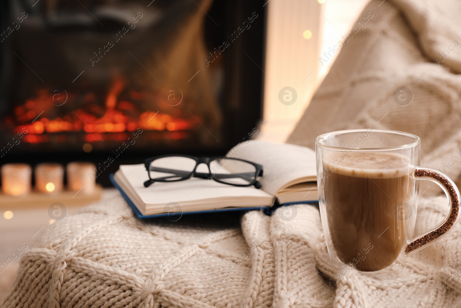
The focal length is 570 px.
Along its longest axis, how long is the eyeglasses (millimeters)? Just the number.
Answer: 136
Along its longest axis, how long is the black eyeglass frame (millimeters)? Just the number.
Answer: 135
the eyeglasses vs the open book, which is further away
Answer: eyeglasses
Depth reading at the black eyeglass frame (millimeters)? Just the number.
Answer: 657
